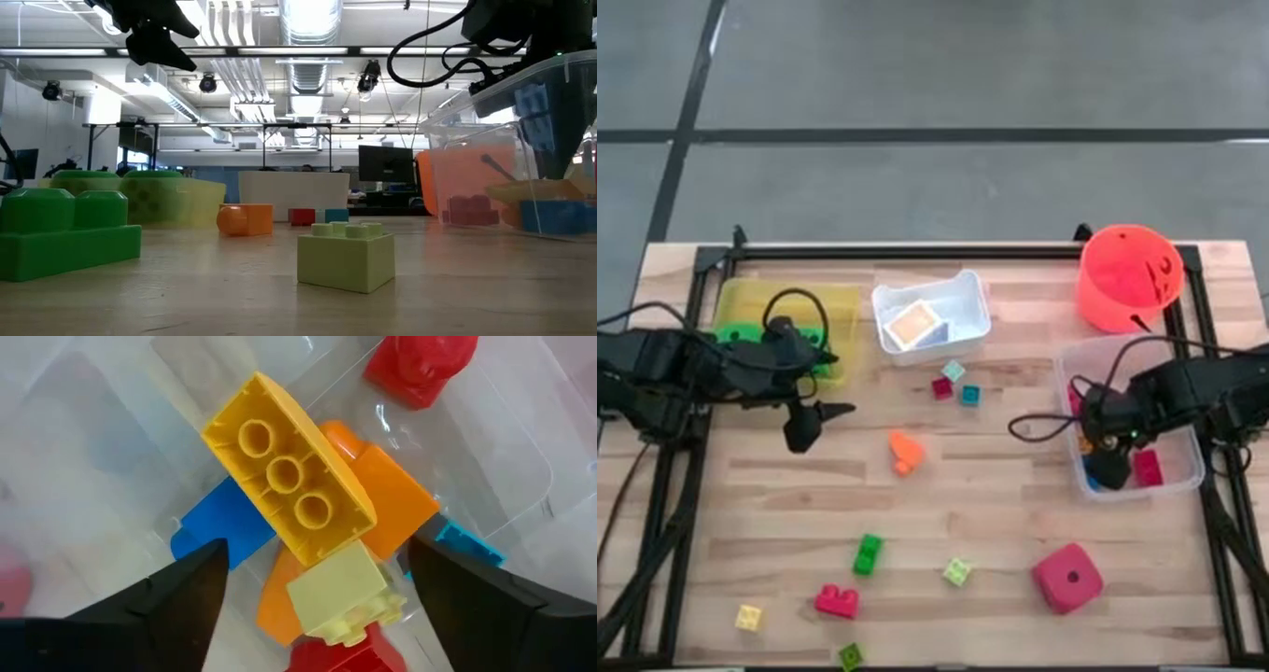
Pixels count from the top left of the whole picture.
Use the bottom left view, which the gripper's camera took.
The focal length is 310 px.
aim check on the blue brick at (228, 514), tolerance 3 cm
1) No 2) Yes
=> 1)
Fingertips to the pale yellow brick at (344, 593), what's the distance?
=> 1.5 cm
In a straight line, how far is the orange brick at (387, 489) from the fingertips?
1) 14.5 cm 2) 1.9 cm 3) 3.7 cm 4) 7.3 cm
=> 3)
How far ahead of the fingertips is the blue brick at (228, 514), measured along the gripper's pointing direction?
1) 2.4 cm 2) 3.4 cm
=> 1)
